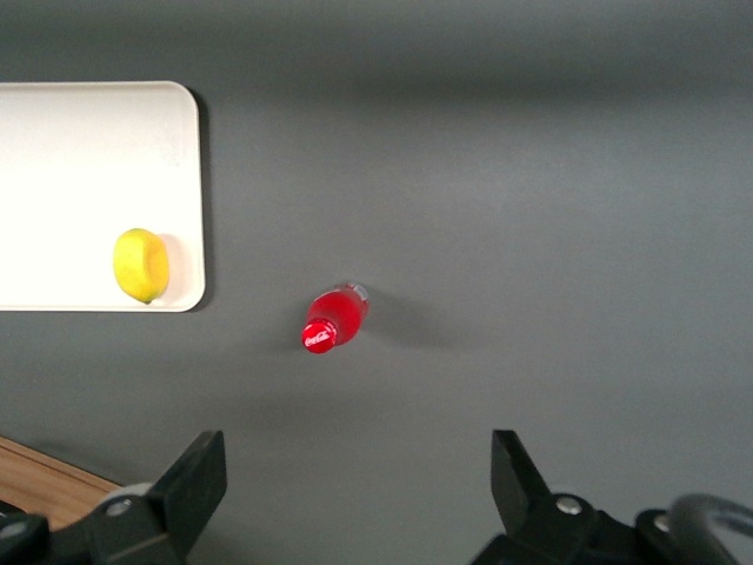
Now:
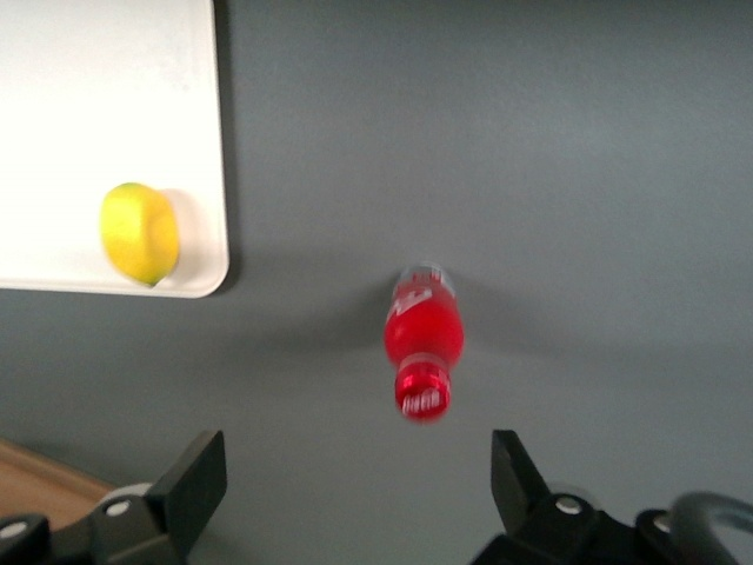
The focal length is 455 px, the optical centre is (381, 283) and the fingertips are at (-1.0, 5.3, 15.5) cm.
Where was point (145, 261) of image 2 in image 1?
[144, 283]
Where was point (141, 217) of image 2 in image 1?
[143, 251]
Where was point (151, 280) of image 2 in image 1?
[146, 299]
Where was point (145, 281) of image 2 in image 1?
[142, 300]
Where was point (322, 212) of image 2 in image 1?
[273, 247]
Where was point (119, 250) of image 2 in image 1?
[126, 274]
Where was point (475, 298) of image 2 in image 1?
[386, 305]
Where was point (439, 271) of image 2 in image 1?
[355, 284]
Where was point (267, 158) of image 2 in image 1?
[233, 210]
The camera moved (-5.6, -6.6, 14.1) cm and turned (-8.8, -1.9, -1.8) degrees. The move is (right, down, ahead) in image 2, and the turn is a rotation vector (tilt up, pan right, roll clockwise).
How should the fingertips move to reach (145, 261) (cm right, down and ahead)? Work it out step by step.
Same point in image 1: (144, 283)
Lens distortion: small
With the camera's turn undone = (144, 283) rotated by (8.8, 1.9, 1.8) degrees = (161, 206)
Parallax in y = 206 - 261 = -55 px
Pixels from centre = 206 - 283 = -77 px
Depth = (focal length · move down - pixels from centre · move ahead) / parallax = (455 · (-6.6) - (-77) · 14.1) / (-55) = (-3003 - (-1085.7)) / (-55) = -1917.3 / (-55) = 34.9 cm
Right of the camera ≈ -18.3 cm
Down from the camera ≈ -1.6 cm
Offset = (right, down, depth) - fingertips = (-18.3, -1.6, 34.9) - (-1.0, 5.3, 15.5) = (-17.3, -6.9, 19.4) cm
Between the fingers? no
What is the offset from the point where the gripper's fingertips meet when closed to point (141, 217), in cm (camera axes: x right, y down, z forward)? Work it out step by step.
Same point in image 1: (143, 251)
Lens distortion: small
With the camera's turn undone = (143, 251) rotated by (8.8, 1.9, 1.8) degrees = (159, 173)
Parallax in y = 173 - 217 = -44 px
Pixels from centre = 173 - 283 = -110 px
Depth = (focal length · move down - pixels from centre · move ahead) / parallax = (455 · (-6.6) - (-110) · 14.1) / (-44) = (-3003 - (-1551)) / (-44) = -1452 / (-44) = 33.0 cm
Right of the camera ≈ -17.6 cm
Down from the camera ≈ -4.8 cm
Offset = (right, down, depth) - fingertips = (-17.6, -4.8, 33.0) - (-1.0, 5.3, 15.5) = (-16.6, -10.1, 17.5) cm
Between the fingers? no
